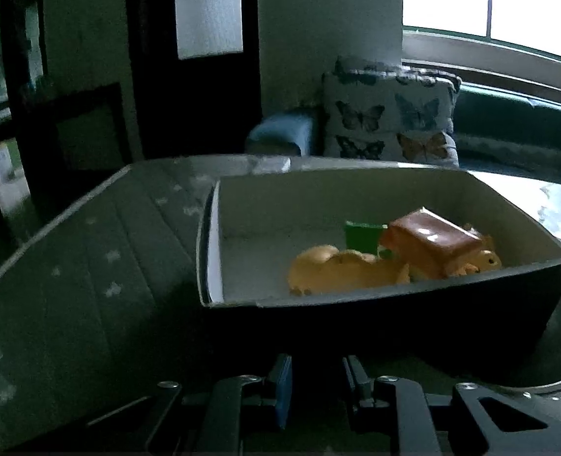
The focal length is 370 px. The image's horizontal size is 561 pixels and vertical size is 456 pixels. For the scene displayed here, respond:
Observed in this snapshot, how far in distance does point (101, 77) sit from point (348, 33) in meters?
1.640

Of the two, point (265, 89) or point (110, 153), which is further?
point (110, 153)

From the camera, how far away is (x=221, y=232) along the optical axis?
366 mm

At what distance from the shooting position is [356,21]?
170.2 cm

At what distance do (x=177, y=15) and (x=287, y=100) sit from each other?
108.0cm

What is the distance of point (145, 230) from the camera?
0.441 meters

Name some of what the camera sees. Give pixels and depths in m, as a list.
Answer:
- orange block [433, 240]: 0.223 m
- table [69, 272]: 0.374 m
- yellow animal [344, 267]: 0.246 m

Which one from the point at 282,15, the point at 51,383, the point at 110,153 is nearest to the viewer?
the point at 51,383

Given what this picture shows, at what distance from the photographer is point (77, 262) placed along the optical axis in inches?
15.44

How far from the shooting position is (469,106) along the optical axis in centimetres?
163.9

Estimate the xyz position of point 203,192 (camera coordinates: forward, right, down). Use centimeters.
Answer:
(52.7, -11.2, -5.2)

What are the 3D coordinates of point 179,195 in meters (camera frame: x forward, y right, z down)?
(0.527, -0.147, -0.049)

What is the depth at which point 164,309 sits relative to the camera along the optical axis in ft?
1.007

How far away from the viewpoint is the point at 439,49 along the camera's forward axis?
6.994 feet

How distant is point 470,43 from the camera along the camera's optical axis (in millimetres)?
2041

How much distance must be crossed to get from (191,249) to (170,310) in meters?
0.096

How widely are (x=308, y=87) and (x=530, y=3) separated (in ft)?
5.978
